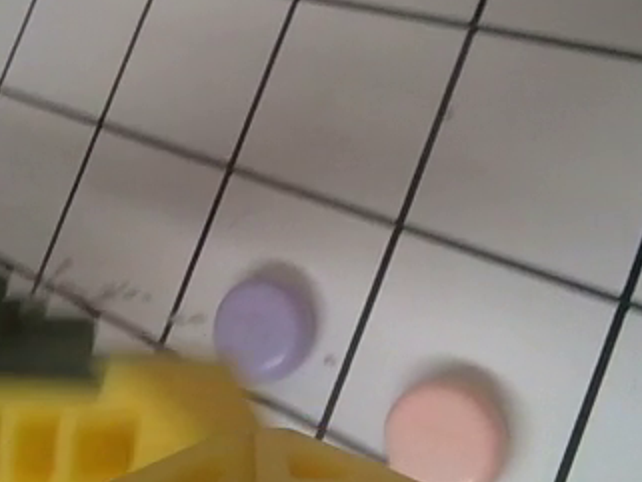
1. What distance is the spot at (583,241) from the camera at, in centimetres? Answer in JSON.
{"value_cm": 33.9}
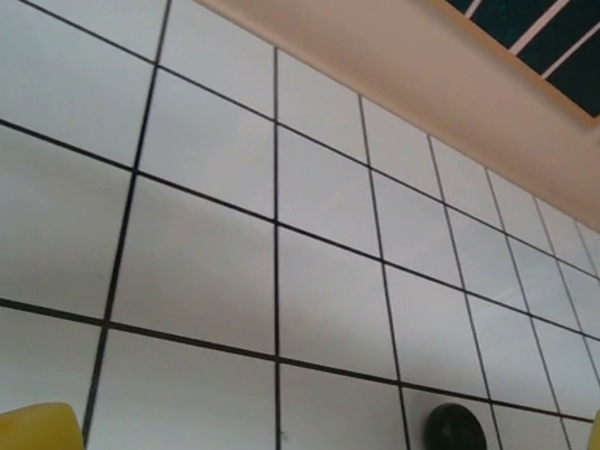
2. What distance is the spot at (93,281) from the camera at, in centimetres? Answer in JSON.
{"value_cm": 26.5}
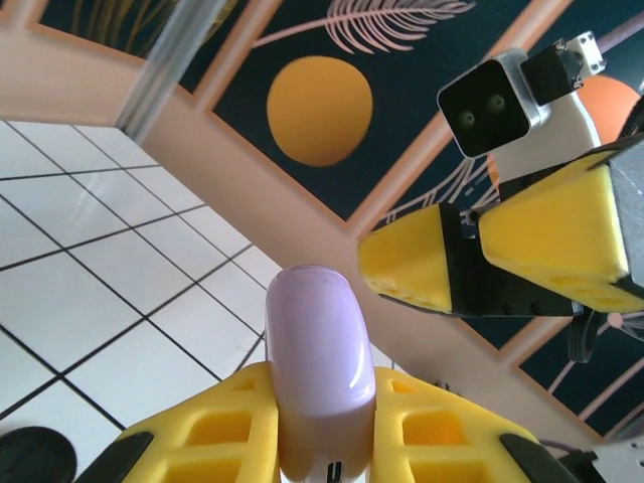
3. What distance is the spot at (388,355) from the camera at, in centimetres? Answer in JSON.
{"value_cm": 73.1}
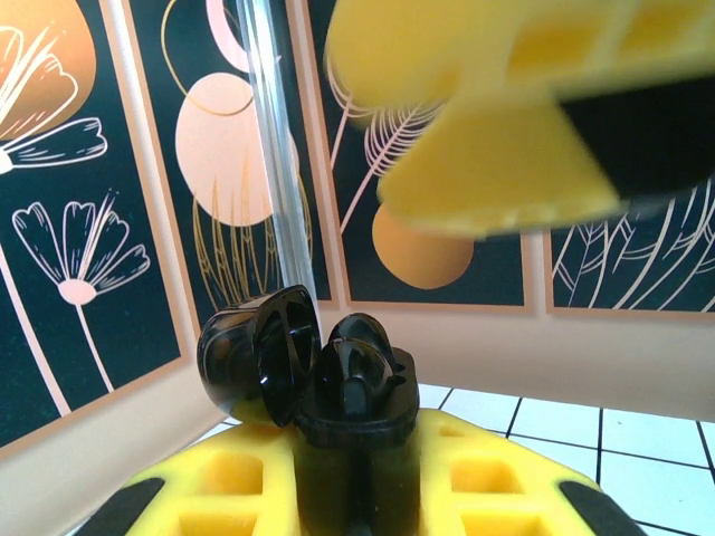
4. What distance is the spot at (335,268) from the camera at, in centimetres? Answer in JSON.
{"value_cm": 82.8}
